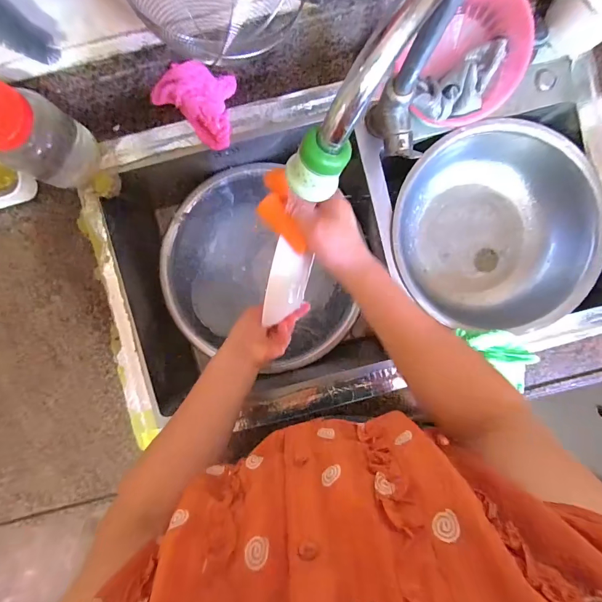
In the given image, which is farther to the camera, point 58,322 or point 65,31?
point 58,322

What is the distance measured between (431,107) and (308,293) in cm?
35.4

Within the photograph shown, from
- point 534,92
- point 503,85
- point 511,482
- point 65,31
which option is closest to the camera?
point 511,482

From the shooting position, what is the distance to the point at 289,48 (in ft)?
1.661

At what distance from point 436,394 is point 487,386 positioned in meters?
0.050

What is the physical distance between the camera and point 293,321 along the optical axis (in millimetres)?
482

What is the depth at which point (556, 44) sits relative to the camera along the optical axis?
20.80 inches

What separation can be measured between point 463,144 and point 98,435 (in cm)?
76.1

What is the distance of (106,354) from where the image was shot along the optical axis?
1.825 feet

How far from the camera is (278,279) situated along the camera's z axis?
1.344 ft

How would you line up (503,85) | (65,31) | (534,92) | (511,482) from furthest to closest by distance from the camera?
(534,92)
(503,85)
(65,31)
(511,482)

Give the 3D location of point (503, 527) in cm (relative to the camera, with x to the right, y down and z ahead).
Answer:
(12.2, 13.7, 20.9)

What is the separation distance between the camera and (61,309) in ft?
1.831

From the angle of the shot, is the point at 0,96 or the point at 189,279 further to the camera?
the point at 189,279

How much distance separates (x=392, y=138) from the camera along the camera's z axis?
1.592 ft

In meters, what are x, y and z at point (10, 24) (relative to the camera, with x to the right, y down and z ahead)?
(-0.276, -0.263, 0.328)

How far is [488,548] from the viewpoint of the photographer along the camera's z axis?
0.184 m

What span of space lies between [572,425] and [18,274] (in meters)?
1.237

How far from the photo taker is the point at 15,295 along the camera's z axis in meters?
0.558

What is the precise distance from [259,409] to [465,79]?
0.567 meters

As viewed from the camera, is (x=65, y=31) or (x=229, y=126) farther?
(x=229, y=126)

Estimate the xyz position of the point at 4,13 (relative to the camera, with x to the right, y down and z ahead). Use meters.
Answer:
(-0.275, -0.267, 0.320)

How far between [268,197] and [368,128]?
0.253 metres
